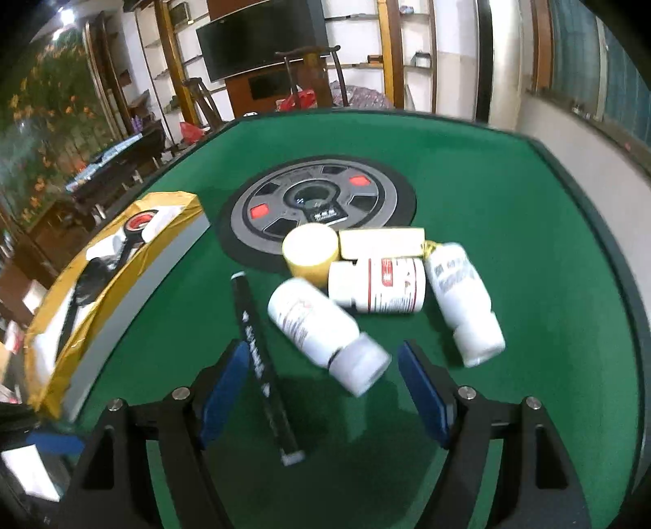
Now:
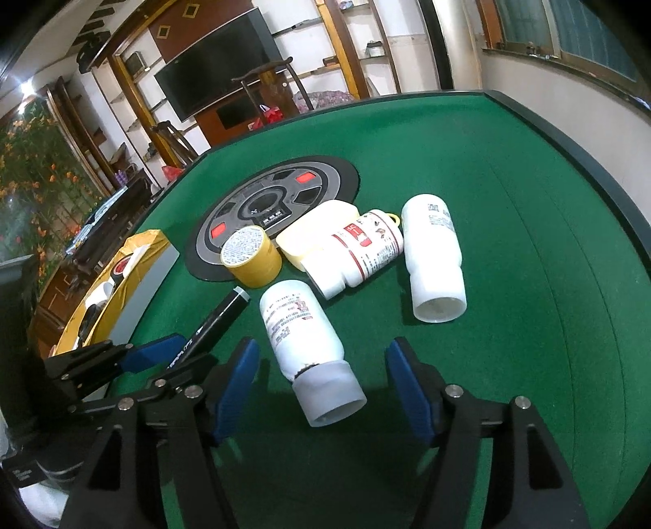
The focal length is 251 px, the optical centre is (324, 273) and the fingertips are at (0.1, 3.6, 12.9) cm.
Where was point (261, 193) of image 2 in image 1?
[309, 183]
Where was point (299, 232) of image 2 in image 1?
[367, 244]
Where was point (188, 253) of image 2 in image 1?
[221, 227]
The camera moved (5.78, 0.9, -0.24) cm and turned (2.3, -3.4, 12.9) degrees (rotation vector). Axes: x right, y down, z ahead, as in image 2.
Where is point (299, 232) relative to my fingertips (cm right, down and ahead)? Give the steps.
In image 1: (367, 244)
Lens distortion: small
Without the rotation = (367, 244) rotated by (-2.3, 3.4, -12.9) degrees = (376, 243)
Shift in x = 376 - 299 = 77 px
Pixels from centre = 376 - 324 = 52 px
Depth = (focal length * move right - pixels from centre * move ahead) / shift = (251 * 5.78 - 52 * (-0.24)) / 77 = (1450.78 - (-12.48)) / 77 = 1463.26 / 77 = 19.0 cm
Right of the camera = (x - centre x) * depth / focal length = (299 - 324) * 19.0 / 251 = -1.9 cm
Down from the camera = (y - centre y) * depth / focal length = (232 - 273) * 19.0 / 251 = -3.1 cm
Offset = (right, down, depth) - fingertips = (-1.9, -3.1, 19.0) - (0.1, 3.6, 12.9) = (-2.0, -6.7, 6.1) cm
Would the fingertips close on that exact spot? no
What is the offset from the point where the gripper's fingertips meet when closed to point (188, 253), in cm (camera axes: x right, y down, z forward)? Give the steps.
In image 1: (221, 227)
Lens distortion: too large to triangulate
Estimated depth ~ 27.3 cm
Right of the camera ~ -16.6 cm
Down from the camera ~ -2.4 cm
Offset = (right, down, depth) - fingertips = (-16.6, -2.4, 27.3) - (0.1, 3.6, 12.9) = (-16.7, -6.0, 14.4) cm
Would the fingertips close on that exact spot? no
